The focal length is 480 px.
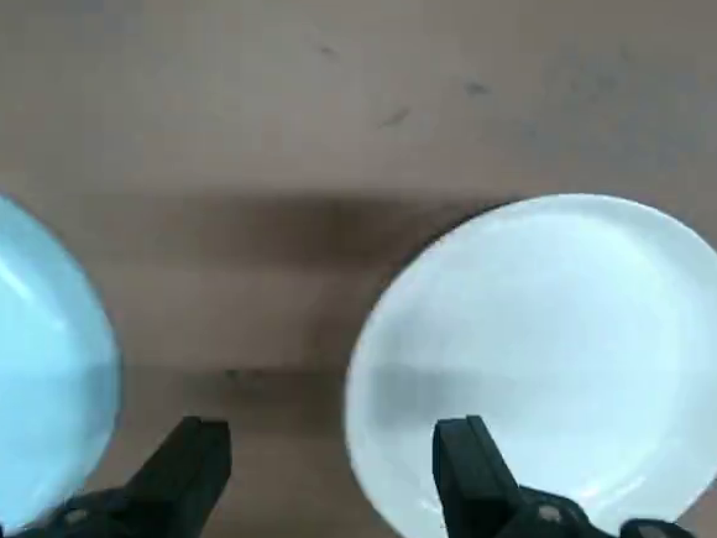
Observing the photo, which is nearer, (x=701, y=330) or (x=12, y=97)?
(x=12, y=97)

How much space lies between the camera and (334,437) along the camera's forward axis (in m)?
0.227

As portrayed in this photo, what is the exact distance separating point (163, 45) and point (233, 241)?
80 mm

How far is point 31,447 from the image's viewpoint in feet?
0.615

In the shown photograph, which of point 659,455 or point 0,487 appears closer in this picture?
point 0,487

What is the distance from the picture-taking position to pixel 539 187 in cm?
20.8

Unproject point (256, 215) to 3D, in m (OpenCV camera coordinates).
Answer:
(-0.043, -0.022, 0.202)

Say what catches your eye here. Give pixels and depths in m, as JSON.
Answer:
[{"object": "blue plate", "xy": [29, 369], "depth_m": 0.181}]

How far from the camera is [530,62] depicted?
0.196m

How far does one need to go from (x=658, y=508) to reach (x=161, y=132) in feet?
0.935

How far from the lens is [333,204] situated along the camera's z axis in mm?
203

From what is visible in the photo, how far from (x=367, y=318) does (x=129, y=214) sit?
108mm

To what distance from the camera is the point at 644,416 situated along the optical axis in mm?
227

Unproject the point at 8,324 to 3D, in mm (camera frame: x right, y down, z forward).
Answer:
(-129, 21, 176)

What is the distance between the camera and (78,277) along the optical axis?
0.636ft

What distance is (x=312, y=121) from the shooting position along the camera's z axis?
196 mm

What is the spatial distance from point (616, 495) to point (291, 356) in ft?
0.577

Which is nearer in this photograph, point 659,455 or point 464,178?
point 464,178
